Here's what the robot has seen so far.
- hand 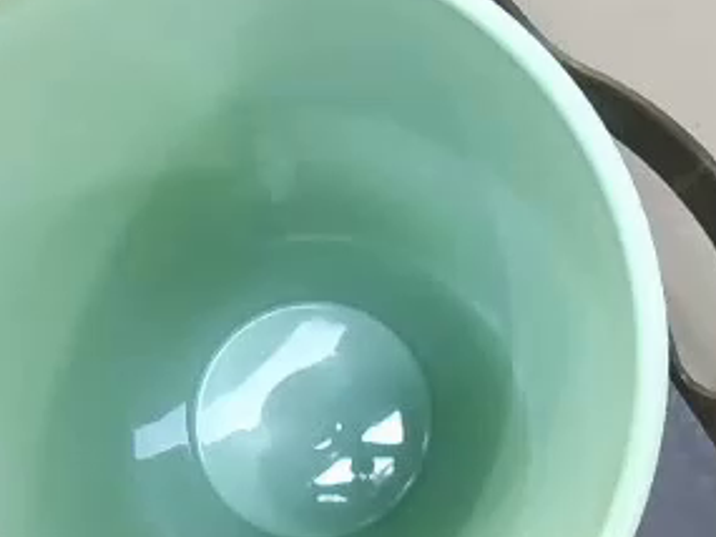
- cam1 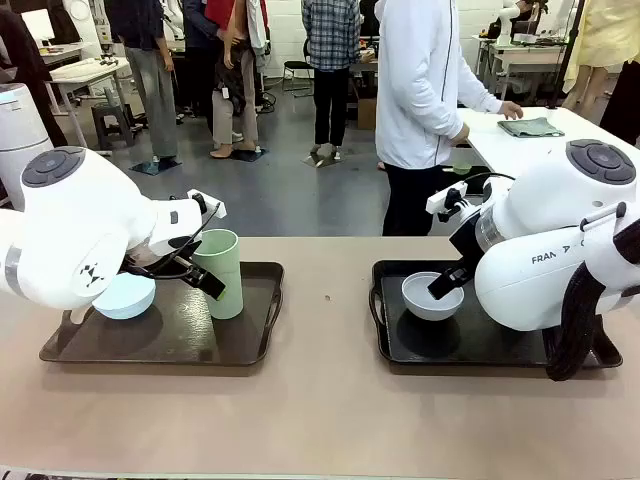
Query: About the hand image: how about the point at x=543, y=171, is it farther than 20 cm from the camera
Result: nope
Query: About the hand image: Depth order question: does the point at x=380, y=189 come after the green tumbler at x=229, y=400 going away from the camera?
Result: nope
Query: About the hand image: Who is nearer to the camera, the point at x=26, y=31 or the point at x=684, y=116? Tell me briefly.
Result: The point at x=26, y=31, it seems.
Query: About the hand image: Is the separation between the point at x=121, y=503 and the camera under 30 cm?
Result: yep
